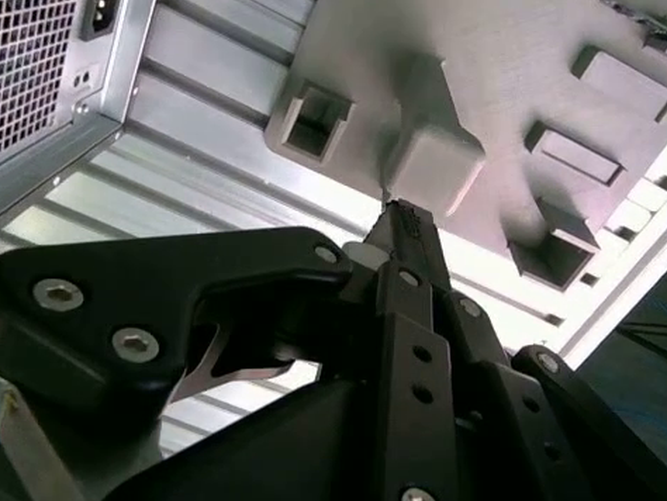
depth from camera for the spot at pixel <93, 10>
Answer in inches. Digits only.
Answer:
10.6
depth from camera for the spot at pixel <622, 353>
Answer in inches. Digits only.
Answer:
56.2
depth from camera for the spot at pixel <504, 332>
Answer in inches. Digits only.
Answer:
16.0
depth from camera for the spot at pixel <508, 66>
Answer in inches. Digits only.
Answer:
12.1
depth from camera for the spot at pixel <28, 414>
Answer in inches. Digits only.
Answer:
2.9
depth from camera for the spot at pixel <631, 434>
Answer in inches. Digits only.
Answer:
4.2
